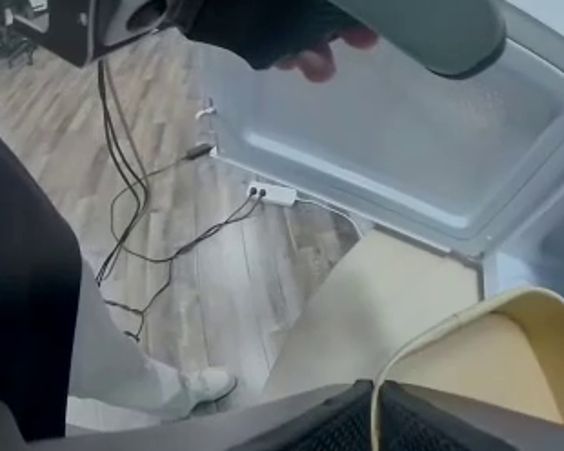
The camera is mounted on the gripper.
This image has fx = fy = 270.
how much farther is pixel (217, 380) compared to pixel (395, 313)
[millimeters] 560 millimeters
